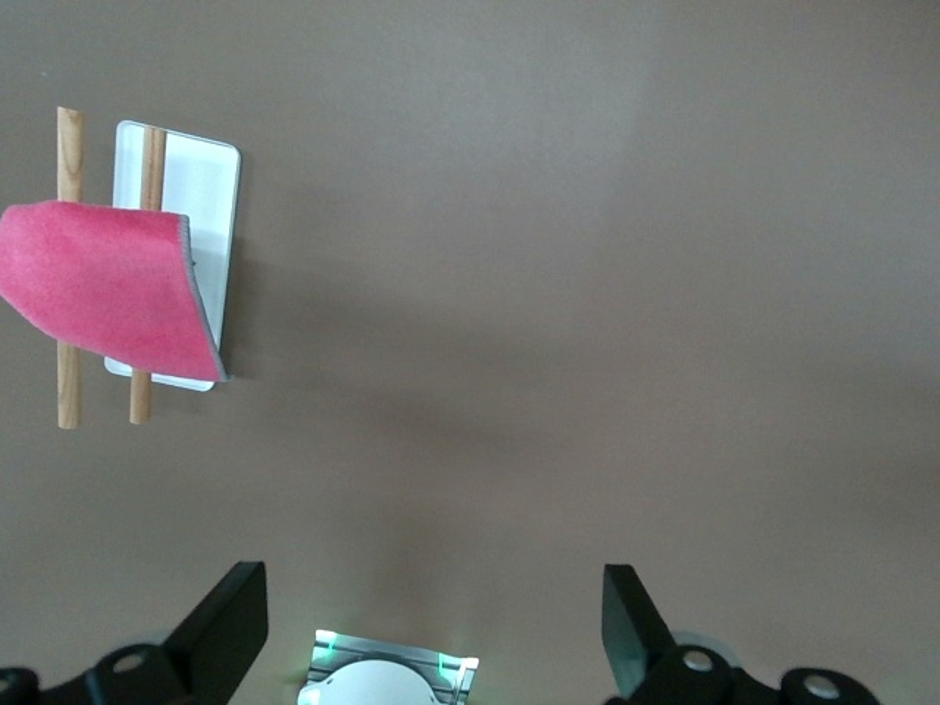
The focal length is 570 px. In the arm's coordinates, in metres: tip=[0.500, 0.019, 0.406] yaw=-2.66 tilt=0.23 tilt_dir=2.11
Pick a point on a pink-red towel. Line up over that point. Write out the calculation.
Pink-red towel: at (99, 275)
Going straight down, the gripper lands at: (456, 291)
Gap right in the picture ≈ -0.255 m
Gap up in the picture ≈ 0.046 m
Picture right, in the arm's axes = (cos(yaw), sin(yaw)) = (cos(-2.66), sin(-2.66)) = (-0.886, -0.463)
Picture up, in the arm's axes = (-sin(yaw), cos(yaw)) = (0.463, -0.886)
Move = gap right · picture right + gap up · picture up = -0.255 · (-0.886, -0.463) + 0.046 · (0.463, -0.886) = (0.247, 0.077) m
New position = tip + move = (0.500, 0.019) + (0.247, 0.077) = (0.747, 0.096) m
Length of the move = √(0.247² + 0.077²) = 0.259 m
Already lined up (within 0.02 m)? 0.259 ≥ 0.02, so no
